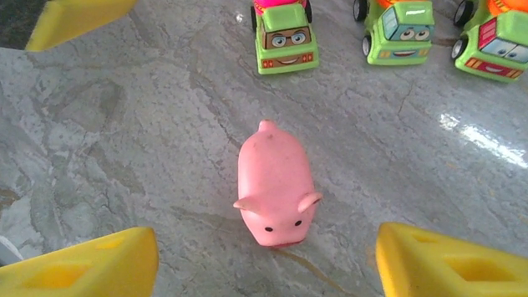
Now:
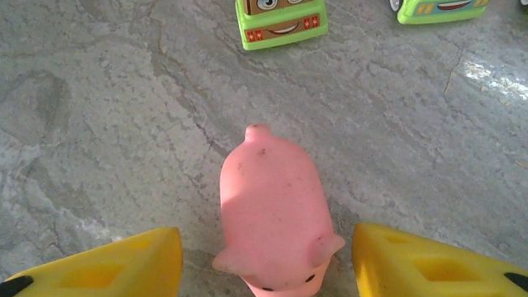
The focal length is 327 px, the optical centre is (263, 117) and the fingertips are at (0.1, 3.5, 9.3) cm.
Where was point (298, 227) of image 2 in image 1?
[292, 186]
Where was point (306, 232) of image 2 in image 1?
[297, 189]
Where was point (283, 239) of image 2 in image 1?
[281, 193]
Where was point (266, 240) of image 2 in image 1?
[270, 193]
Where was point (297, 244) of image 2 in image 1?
[290, 197]
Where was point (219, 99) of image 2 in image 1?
[237, 107]
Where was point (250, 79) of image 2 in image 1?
[261, 95]
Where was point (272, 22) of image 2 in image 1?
[281, 55]
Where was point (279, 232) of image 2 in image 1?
[279, 188]
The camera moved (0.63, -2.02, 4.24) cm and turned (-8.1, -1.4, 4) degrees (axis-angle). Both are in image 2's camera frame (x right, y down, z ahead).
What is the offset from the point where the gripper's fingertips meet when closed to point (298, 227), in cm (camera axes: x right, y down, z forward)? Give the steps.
Match in image 1: (292, 186)
Lens distortion: small
Without the rotation = (292, 186) rotated by (8.1, 1.4, -4) degrees = (303, 137)
Parallax in y = 137 - 227 = -90 px
Pixels from centre = 137 - 117 = 20 px
Depth = (focal length * move down - pixels from centre * move ahead) / parallax = (327 * (-2.02) - 20 * 4.24) / (-90) = (-660.54 - 84.8) / (-90) = -745.34 / (-90) = 8.3 cm
Right of the camera = (x - centre x) * depth / focal length = (298 - 263) * 8.3 / 327 = 0.9 cm
Down from the camera = (y - centre y) * depth / focal length = (227 - 117) * 8.3 / 327 = 2.8 cm
From the fingertips = (right, down, depth) - fingertips = (0.9, 2.8, 8.3) - (0.1, 3.5, 9.3) = (0.8, -0.7, -1.0) cm
Is that point where the fingertips would close? maybe
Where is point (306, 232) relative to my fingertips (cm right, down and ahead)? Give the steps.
Match in image 1: (297, 189)
Lens distortion: small
Without the rotation = (297, 189) rotated by (8.1, 1.4, -4) degrees = (308, 139)
Parallax in y = 139 - 232 = -93 px
Pixels from centre = 139 - 117 = 22 px
Depth = (focal length * move down - pixels from centre * move ahead) / parallax = (327 * (-2.02) - 22 * 4.24) / (-93) = (-660.54 - 93.28) / (-93) = -753.82 / (-93) = 8.1 cm
Right of the camera = (x - centre x) * depth / focal length = (306 - 263) * 8.1 / 327 = 1.1 cm
Down from the camera = (y - centre y) * depth / focal length = (232 - 117) * 8.1 / 327 = 2.8 cm
From the fingertips = (right, down, depth) - fingertips = (1.1, 2.8, 8.1) - (0.1, 3.5, 9.3) = (1.0, -0.7, -1.2) cm
Is that point where the fingertips would close? maybe
